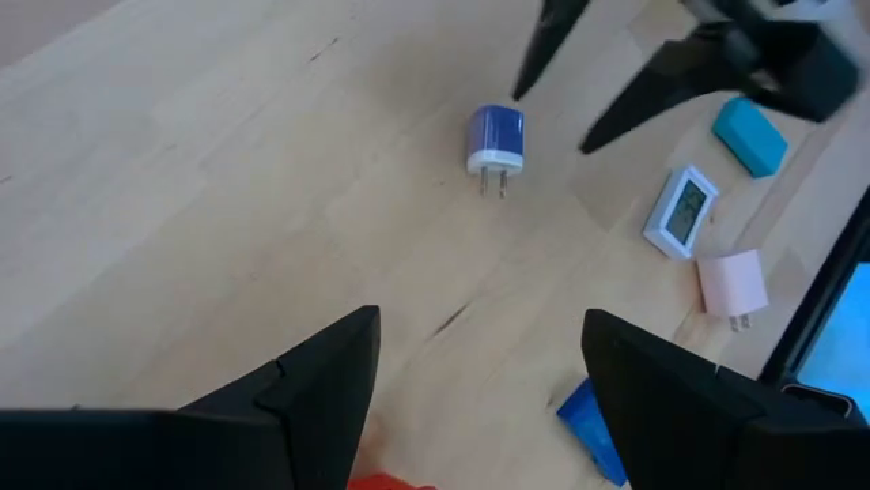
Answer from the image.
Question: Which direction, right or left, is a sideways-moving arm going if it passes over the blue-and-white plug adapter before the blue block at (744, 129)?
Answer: Right.

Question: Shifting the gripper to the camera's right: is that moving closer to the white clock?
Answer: Yes.

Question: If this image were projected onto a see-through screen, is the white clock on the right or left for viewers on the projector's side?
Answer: Right.

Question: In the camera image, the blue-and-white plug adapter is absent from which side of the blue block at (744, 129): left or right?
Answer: Right.

